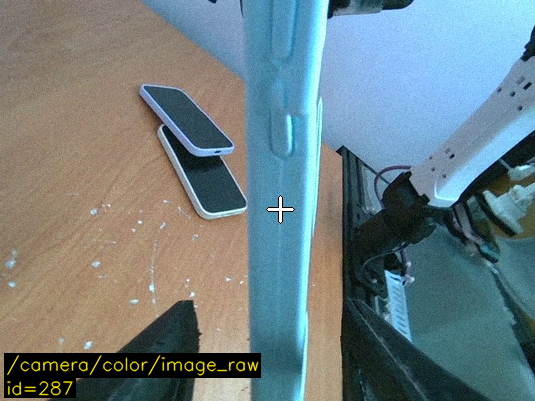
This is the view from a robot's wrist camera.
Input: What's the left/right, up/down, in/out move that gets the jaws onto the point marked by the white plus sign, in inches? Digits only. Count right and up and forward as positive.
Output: (0.1, 1.7, -0.7)
